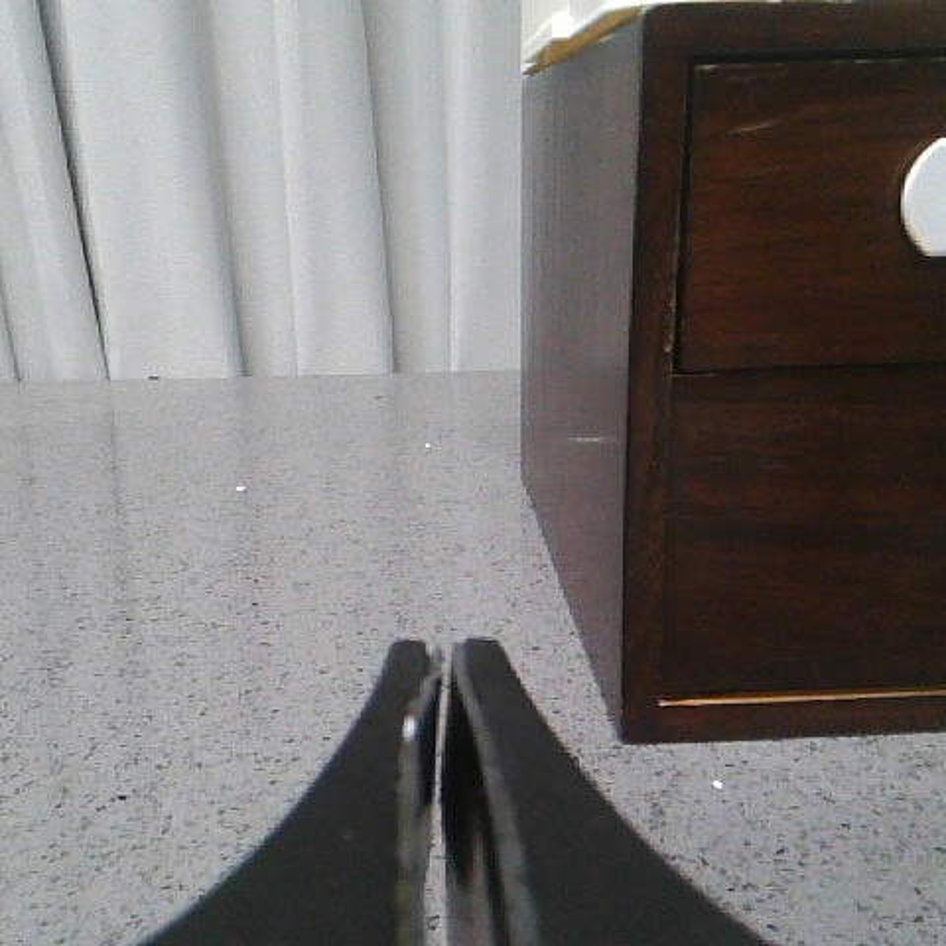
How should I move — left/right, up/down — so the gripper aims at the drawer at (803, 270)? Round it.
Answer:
Aligning the claw with the drawer at (803, 270) in the gripper's frame takes 10 centimeters right and 2 centimeters up.
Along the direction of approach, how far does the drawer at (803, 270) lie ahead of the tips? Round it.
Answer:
The drawer at (803, 270) lies ahead of the gripper tips, along the gripper axis, by 16 centimeters.
